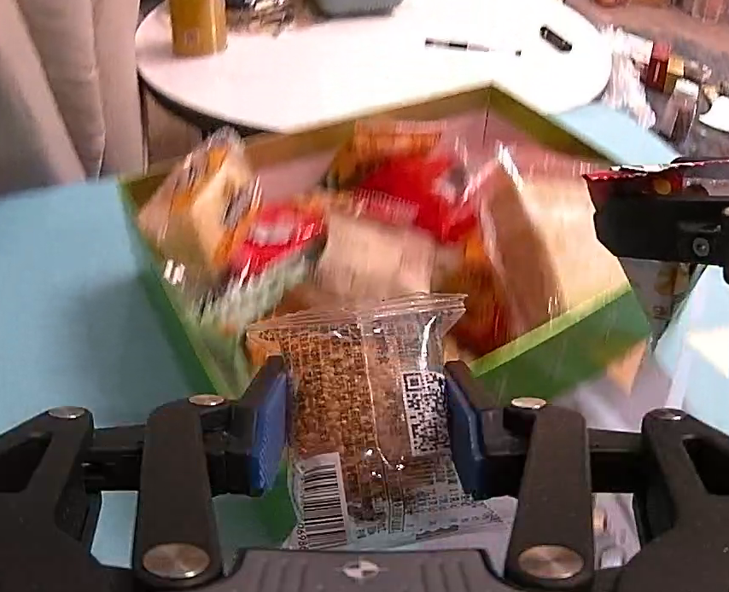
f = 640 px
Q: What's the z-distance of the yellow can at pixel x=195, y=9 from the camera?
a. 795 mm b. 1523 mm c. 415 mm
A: a
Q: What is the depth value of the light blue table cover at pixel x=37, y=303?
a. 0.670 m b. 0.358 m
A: b
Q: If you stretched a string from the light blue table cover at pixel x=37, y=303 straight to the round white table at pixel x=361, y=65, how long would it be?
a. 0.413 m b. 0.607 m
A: b
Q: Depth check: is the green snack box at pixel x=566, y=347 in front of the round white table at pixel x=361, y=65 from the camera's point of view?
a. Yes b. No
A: a
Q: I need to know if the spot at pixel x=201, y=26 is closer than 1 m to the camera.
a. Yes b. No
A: a
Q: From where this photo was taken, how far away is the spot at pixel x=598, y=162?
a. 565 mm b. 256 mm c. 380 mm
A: c
